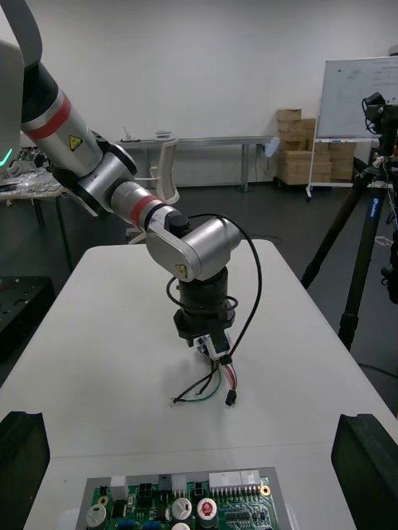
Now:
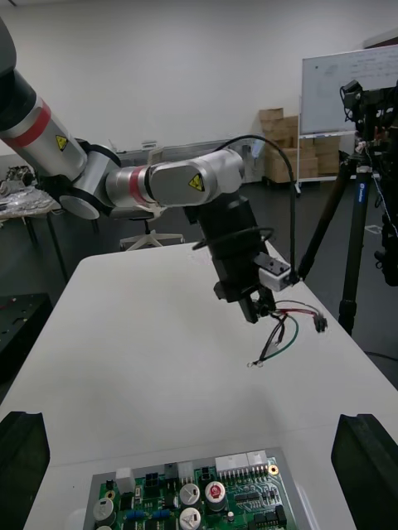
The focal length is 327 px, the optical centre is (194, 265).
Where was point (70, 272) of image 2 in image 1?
[75, 260]
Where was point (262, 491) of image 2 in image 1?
[253, 511]
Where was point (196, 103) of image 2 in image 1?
[214, 98]
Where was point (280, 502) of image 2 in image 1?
[270, 524]
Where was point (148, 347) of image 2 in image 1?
[148, 346]
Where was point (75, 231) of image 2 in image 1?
[82, 216]
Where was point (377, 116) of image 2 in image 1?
[397, 132]
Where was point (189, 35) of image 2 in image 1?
[213, 27]
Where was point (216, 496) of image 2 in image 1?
[208, 513]
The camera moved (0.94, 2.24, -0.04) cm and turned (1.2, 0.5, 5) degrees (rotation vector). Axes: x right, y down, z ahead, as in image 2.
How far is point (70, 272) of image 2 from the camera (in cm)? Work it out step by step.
In image 1: (75, 260)
Lens distortion: small
With the camera's turn undone = (75, 260) rotated by (-1.2, -0.5, -5) degrees = (72, 277)
Parallax in y = 277 - 272 = 5 px, too small to triangulate
Depth ≈ 287.6 cm
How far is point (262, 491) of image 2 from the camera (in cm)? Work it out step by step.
In image 1: (253, 511)
Lens distortion: too large to triangulate
Depth ≈ 29.3 cm
